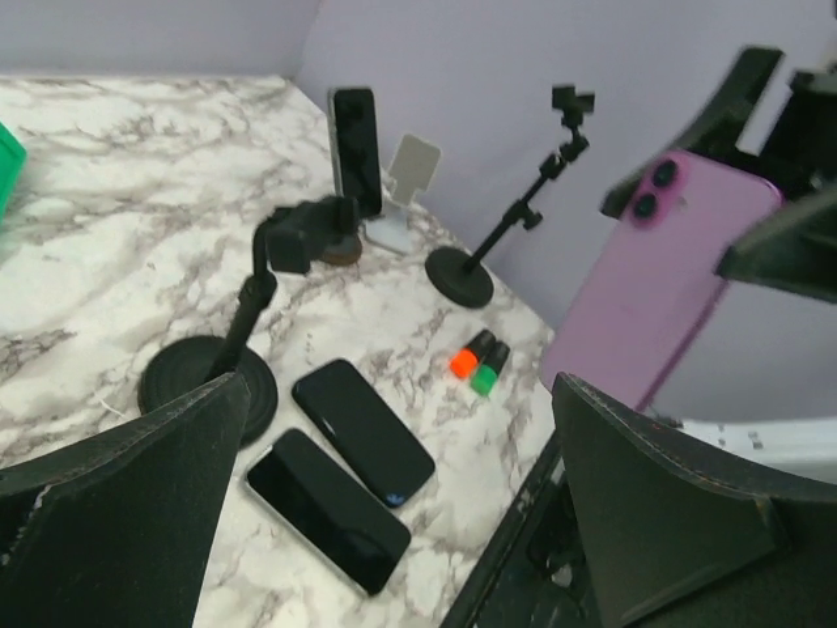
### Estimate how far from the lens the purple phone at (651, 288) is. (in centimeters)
The depth is 25.3 centimeters.

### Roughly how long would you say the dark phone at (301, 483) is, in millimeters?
around 141 millimeters

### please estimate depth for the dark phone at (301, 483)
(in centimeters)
42.2 centimeters or so.

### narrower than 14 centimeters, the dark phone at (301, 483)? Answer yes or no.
yes

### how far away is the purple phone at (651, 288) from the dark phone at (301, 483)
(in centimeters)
approx 31.1 centimeters

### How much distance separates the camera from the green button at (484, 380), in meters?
Looks like 0.621 meters.

